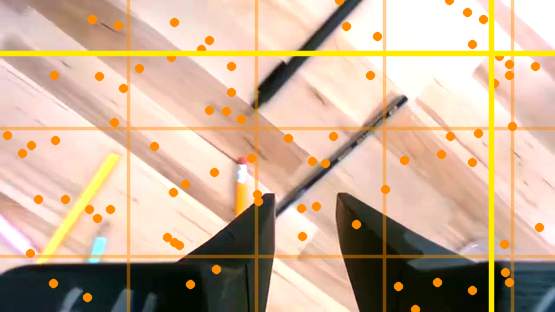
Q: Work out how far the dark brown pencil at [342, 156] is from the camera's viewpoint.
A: 0.234 m
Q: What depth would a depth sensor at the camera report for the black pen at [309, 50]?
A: 0.218 m
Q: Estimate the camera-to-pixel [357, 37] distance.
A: 0.221 m
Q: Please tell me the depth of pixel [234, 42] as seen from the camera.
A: 0.215 m
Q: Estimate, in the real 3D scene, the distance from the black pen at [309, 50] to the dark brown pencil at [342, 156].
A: 0.089 m
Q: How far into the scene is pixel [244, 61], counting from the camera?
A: 0.218 m
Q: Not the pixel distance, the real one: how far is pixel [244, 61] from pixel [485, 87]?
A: 0.201 m
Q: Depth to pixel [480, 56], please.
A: 0.231 m
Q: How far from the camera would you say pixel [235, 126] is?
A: 0.225 m
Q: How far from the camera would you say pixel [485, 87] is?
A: 0.235 m
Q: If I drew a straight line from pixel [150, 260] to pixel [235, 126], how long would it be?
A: 0.135 m
